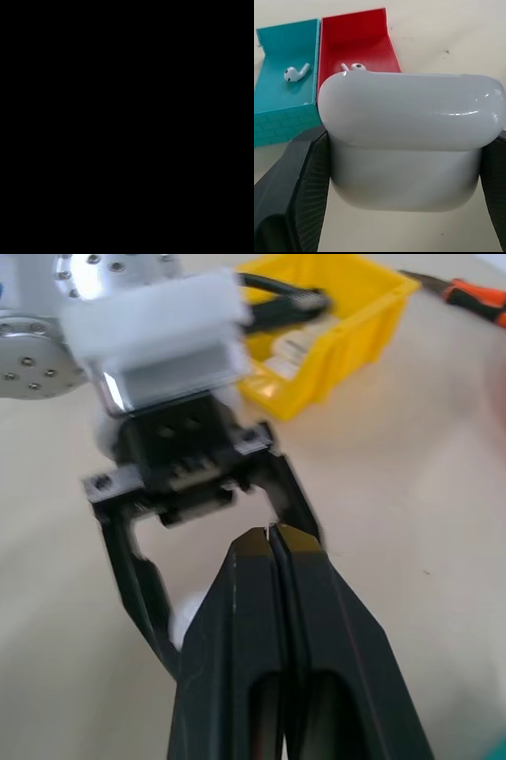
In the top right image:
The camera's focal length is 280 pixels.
The case at 412,108 has a depth from the camera of 0.076 m.
Pixel 505,147 and the case at 412,108 sit about 0.030 m from each other.
The distance from the camera to pixel 500,132 is 0.080 m.
In camera coordinates, pixel 421,142 has a depth of 0.079 m.
The distance between the lens and pixel 388,130 is 0.077 m.
The z-distance from the camera to pixel 505,147 is 0.080 m.
